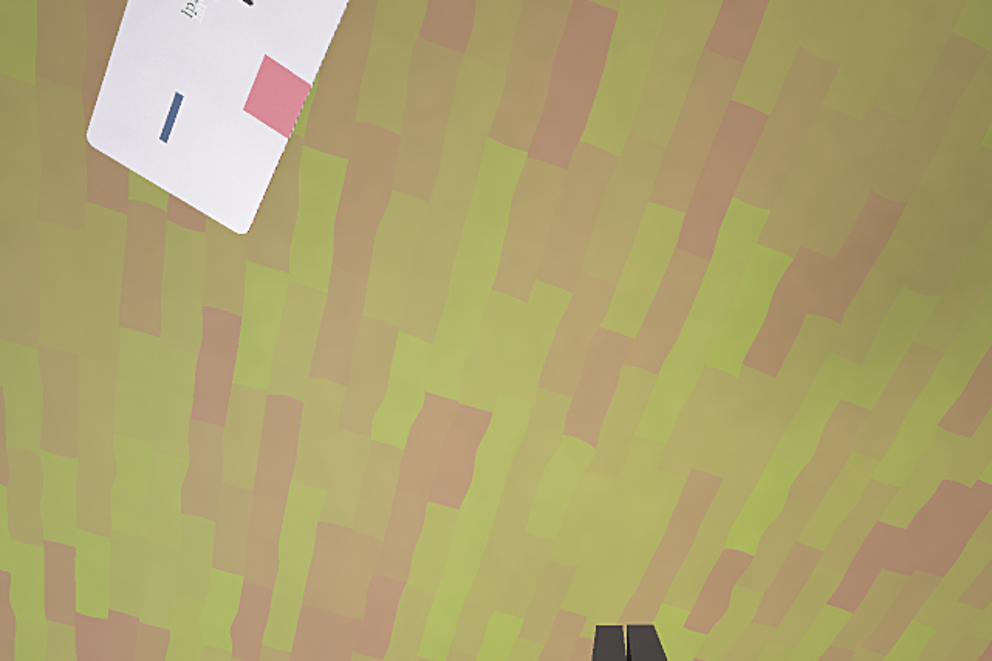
The along-axis distance from the fingertips to the card works out to 3.6 in.
In the photo, the card is found to the left of the gripper.
The gripper is lined up with pixel (701, 76) once it moves 1.0 in to the right and 5.2 in up.
In the left-right direction, pixel (441, 554) is displaced from the claw by 2.6 in to the left.
